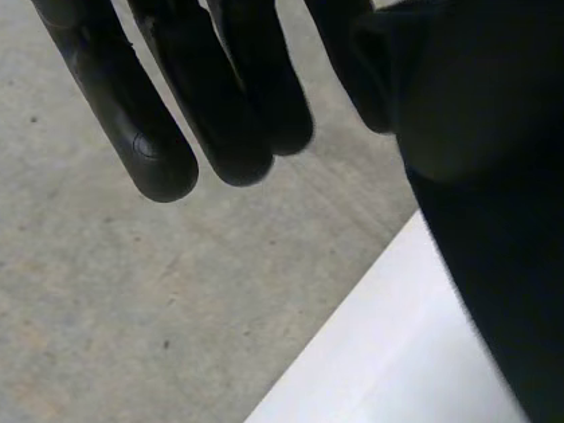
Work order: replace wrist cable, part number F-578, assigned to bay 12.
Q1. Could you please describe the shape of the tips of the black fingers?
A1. The fingertips are smooth and rounded.

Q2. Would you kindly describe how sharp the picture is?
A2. Somewhat soft and slightly blurry.

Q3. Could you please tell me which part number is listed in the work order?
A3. The part number listed is F-578.

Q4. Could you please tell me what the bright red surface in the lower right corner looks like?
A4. The surface toward the lower right is white rather than red, and it looks plain and smooth.

Q5. The grey floor located at <38, 309> is how far from the camera? A rough figure will do. Spell it out.
A5. Fifty-three centimetres

